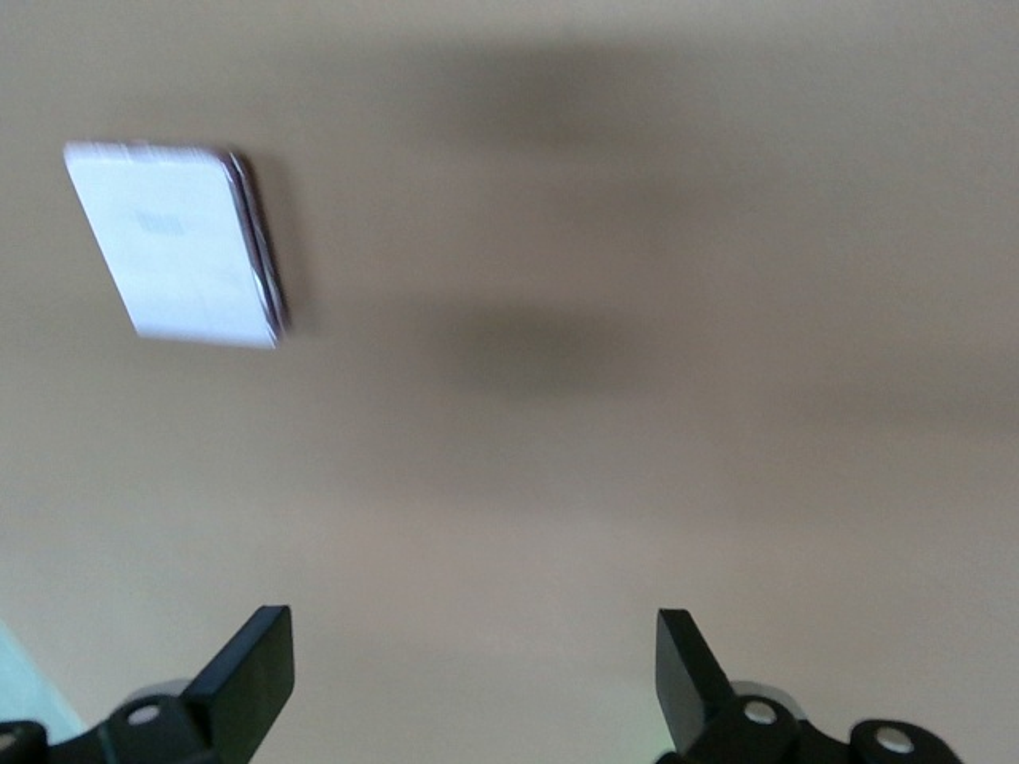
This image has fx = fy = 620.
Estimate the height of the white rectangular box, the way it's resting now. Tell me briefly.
Its top is 0.6 in up.
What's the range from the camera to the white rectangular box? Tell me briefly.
I'd say 10.3 in.
